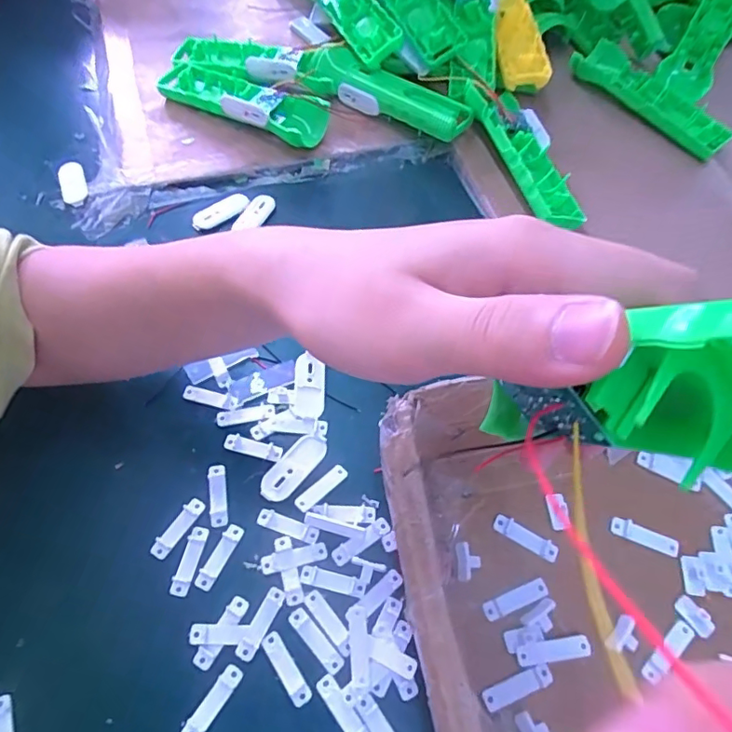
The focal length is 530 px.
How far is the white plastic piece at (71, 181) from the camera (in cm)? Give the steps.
Edges: (67, 162), (77, 206)
Physical size ≈ 3.8 cm
Size in the image = √((77 − 67)² + (206 − 162)²) = 45 px
Distance from the camera = focal length × physical size / size in the image = 530 × 3.8 / 45 = 44.8 cm
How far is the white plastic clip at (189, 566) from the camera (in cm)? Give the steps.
Edges: (202, 527), (175, 596)
Physical size ≈ 4.2 cm
Size in the image = √((202 − 175)² + (596 − 527)²) = 74 px
Distance from the camera = focal length × physical size / size in the image = 530 × 4.2 / 74 = 30.1 cm
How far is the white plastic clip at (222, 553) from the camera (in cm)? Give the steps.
Edges: (238, 526), (199, 589)
Physical size ≈ 4.2 cm
Size in the image = √((238 − 199)² + (589 − 526)²) = 74 px
Distance from the camera = focal length × physical size / size in the image = 530 × 4.2 / 74 = 30.1 cm
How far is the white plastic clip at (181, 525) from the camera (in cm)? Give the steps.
Edges: (200, 500), (153, 556)
Physical size ≈ 4.2 cm
Size in the image = √((200 − 153)² + (556 − 500)²) = 73 px
Distance from the camera = focal length × physical size / size in the image = 530 × 4.2 / 73 = 30.5 cm
